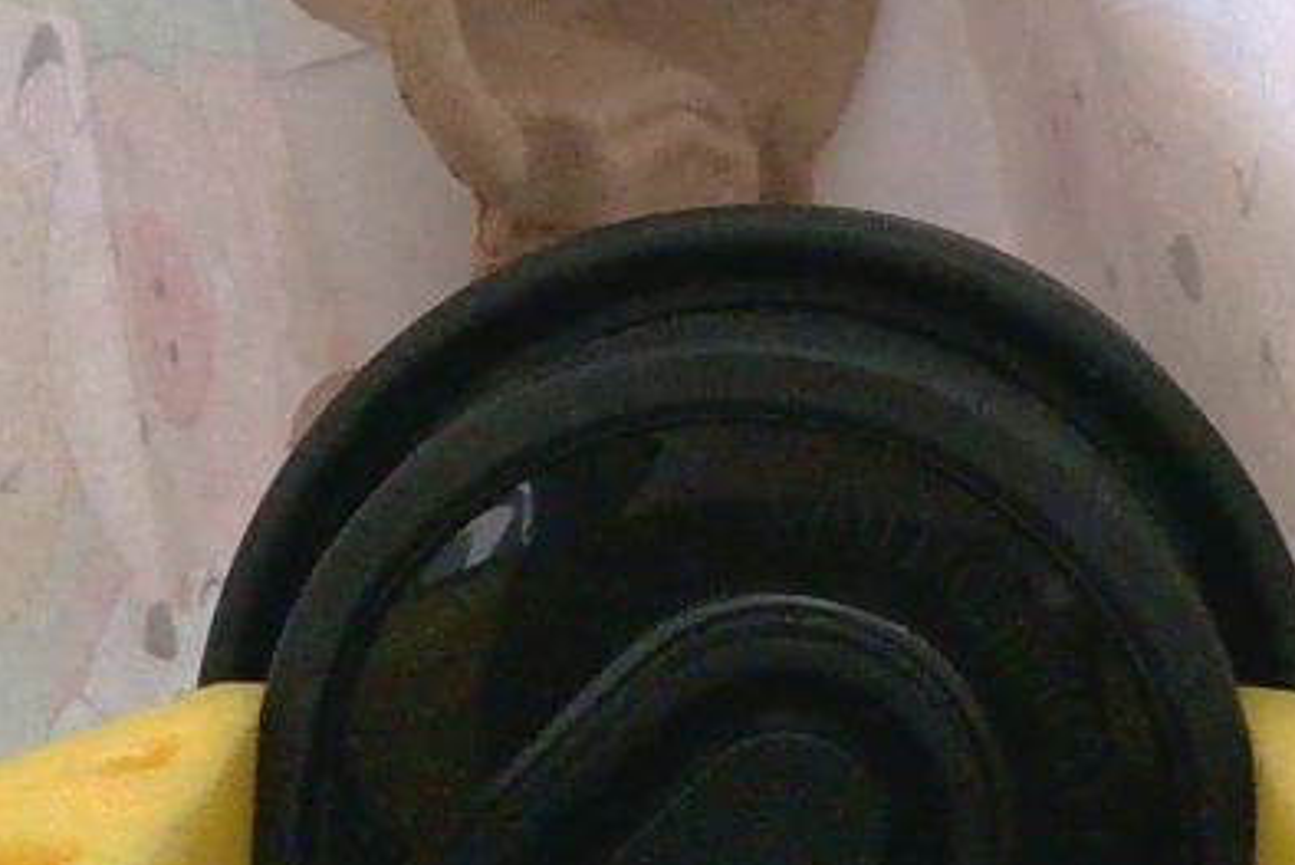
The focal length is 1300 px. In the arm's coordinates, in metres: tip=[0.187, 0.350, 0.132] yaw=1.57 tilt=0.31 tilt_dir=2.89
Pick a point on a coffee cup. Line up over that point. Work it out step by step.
Coffee cup: pixel (751, 524)
Spot straight below the gripper: (738, 759)
Error right in the image ≈ 0.001 m
Error up in the image ≈ 0.019 m
Image right, in the arm's axes = (cos(yaw), sin(yaw)) = (cos(1.57), sin(1.57)) = (0.001, 1.000)
Image up, in the arm's axes = (-sin(yaw), cos(yaw)) = (-1.000, 0.001)
Move = error right × image right + error up × image up = 0.001 × (0.001, 1.000) + 0.019 × (-1.000, 0.001) = (-0.019, 0.001) m
New position = tip + move = (0.187, 0.350) + (-0.019, 0.001) = (0.168, 0.351) m
Length of the move = √((-0.019)² + 0.001²) = 0.019 m
Lined up already (within 0.02 m)? 0.019 < 0.02, so yes
